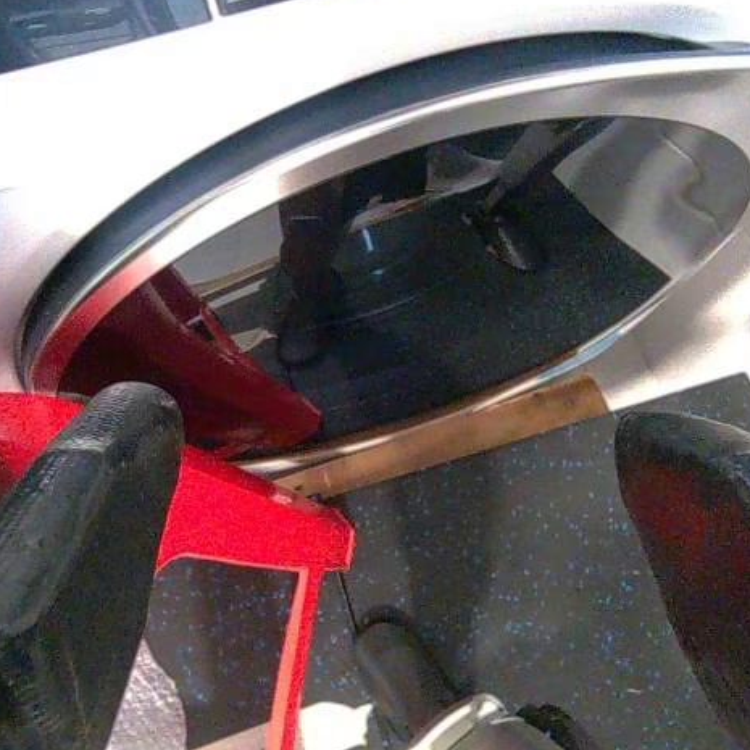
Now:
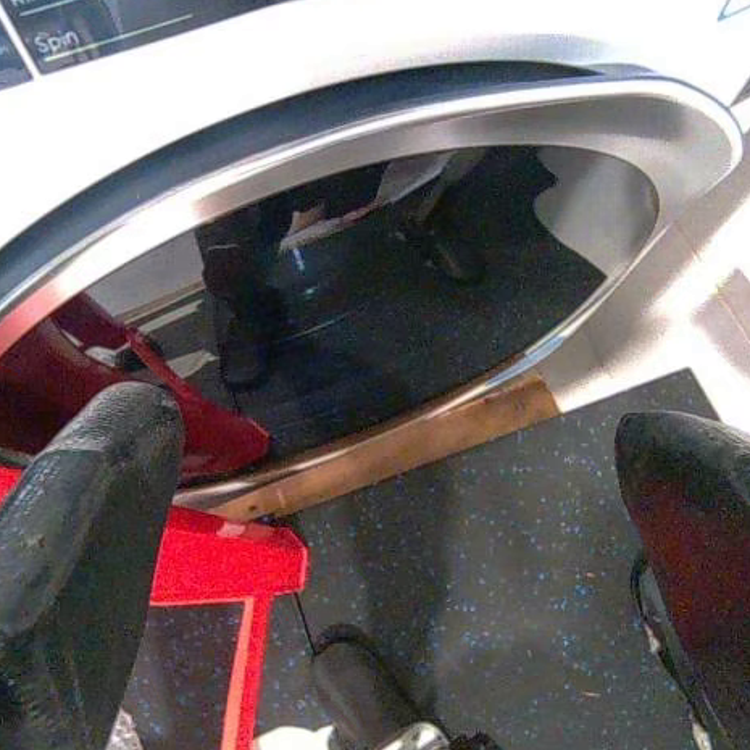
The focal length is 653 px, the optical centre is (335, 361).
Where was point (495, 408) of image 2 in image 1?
[545, 403]
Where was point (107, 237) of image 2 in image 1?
[243, 185]
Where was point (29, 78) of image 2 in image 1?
[208, 19]
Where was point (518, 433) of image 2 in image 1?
[568, 428]
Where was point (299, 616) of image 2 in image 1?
[343, 595]
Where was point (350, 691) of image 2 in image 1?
[392, 671]
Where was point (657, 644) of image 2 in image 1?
hidden
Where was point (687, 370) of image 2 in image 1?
[743, 374]
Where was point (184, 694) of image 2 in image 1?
[227, 664]
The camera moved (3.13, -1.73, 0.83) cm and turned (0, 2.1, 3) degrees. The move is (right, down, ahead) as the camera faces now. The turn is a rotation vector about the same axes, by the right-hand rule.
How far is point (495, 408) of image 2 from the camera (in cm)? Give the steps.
Match in image 1: (545, 403)
Lens distortion: small
Corrected for the turn = (545, 403) rotated by (0, -2.1, -3) degrees = (521, 392)
Shift in x = 521 − 495 = 26 px
Pixels from centre = 521 − 335 = 186 px
Depth = (focal length × move right − pixels from centre × move ahead) ÷ shift = (653 × 3.13 − 186 × 0.83) ÷ 26 = (2043.89 − 154.38) ÷ 26 = 1889.51 ÷ 26 = 72.7 cm
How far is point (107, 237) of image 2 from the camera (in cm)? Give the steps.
Match in image 1: (243, 185)
Lens distortion: small
Corrected for the turn = (243, 185) rotated by (0, -2.1, -3) degrees = (209, 190)
Shift in x = 209 − 107 = 102 px
Pixels from centre = 209 − 335 = -126 px
Depth = (focal length × move right − pixels from centre × move ahead) ÷ shift = (653 × 3.13 − (-126) × 0.83) ÷ 102 = (2043.89 − (-104.58)) ÷ 102 = 2148.47 ÷ 102 = 21.1 cm
